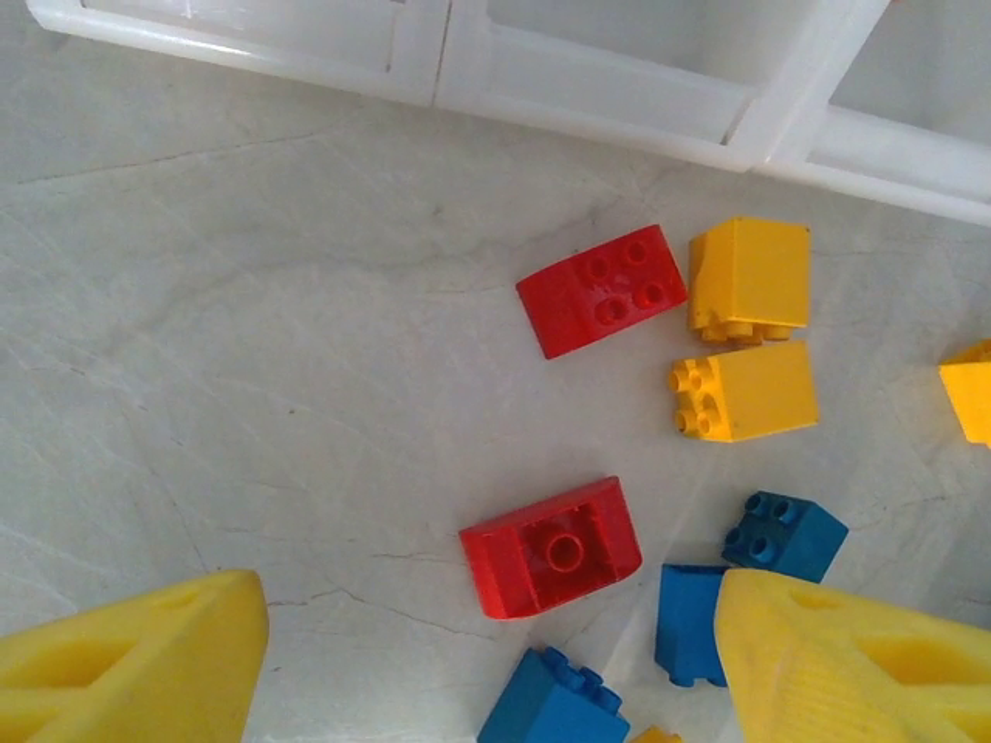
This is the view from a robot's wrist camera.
[request] Checking: how far is the blue brick at (785, 534) from my camera right now?
[reply] Roughly 22 cm.
[request] Checking: how far is the red lego at (548, 553) from my camera right now?
[reply] Roughly 21 cm.
[request] Checking: how far is the yellow cube at (751, 263) from my camera right now?
[reply] Roughly 22 cm.
